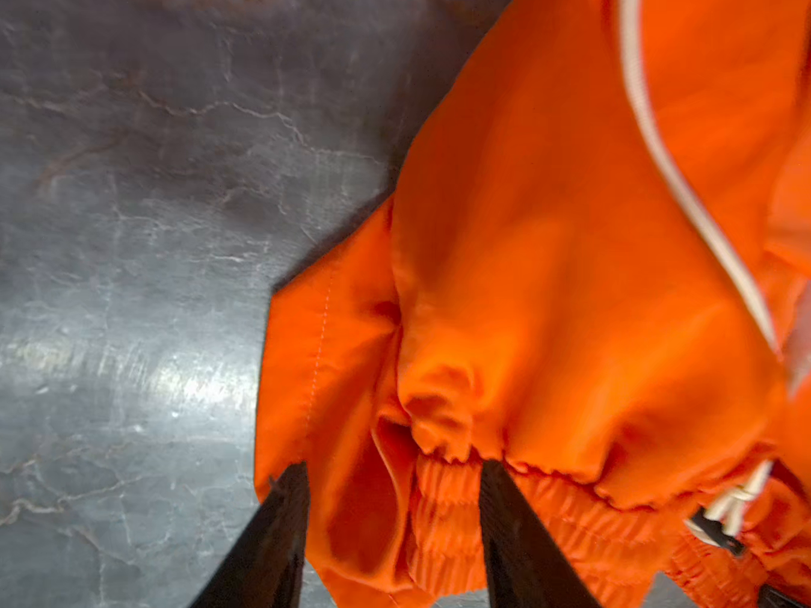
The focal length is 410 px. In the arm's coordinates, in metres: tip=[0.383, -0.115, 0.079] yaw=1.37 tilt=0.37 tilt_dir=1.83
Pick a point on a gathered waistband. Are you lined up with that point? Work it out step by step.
Gathered waistband: at (444, 513)
Spot straight below the gripper: (334, 350)
Offset right in the picture ≈ 0.030 m
Offset up in the picture ≈ -0.048 m
Picture right, in the arm's axes = (cos(yaw), sin(yaw)) = (cos(1.37), sin(1.37)) = (0.199, 0.980)
Picture up, in the arm's axes = (-sin(yaw), cos(yaw)) = (-0.980, 0.199)
Move = offset right × picture right + offset up × picture up = 0.030 × (0.199, 0.980) + (-0.048) × (-0.980, 0.199) = (0.053, 0.020) m
Target = tip + move = (0.383, -0.115) + (0.053, 0.020) = (0.436, -0.095) m
Distance to move = √(0.053² + 0.020²) = 0.057 m
Lined up (within 0.02 m)? 0.057 ≥ 0.02, so no
